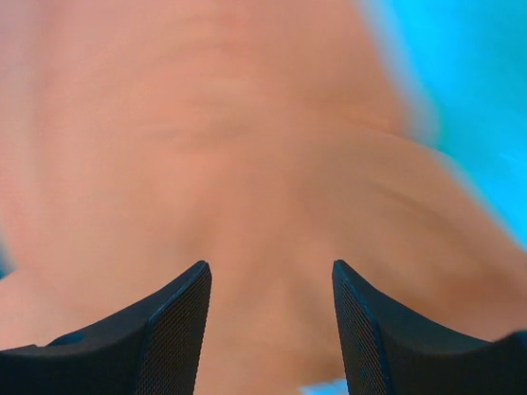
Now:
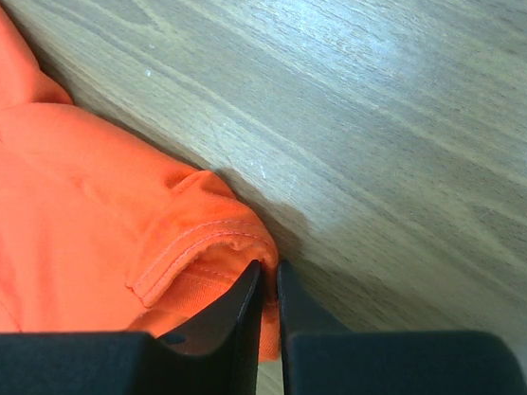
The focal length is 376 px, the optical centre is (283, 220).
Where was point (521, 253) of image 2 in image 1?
out of view
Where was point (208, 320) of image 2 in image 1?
on the gripper
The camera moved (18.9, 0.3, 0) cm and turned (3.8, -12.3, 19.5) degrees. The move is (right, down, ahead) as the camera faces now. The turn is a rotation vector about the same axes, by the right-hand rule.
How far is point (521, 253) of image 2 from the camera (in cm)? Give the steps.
Match in image 1: out of view, so can't triangulate
Depth ≈ 11.1 cm
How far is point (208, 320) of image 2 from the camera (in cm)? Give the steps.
Match in image 1: it moves with the camera, so can't triangulate
Depth ≈ 8.9 cm
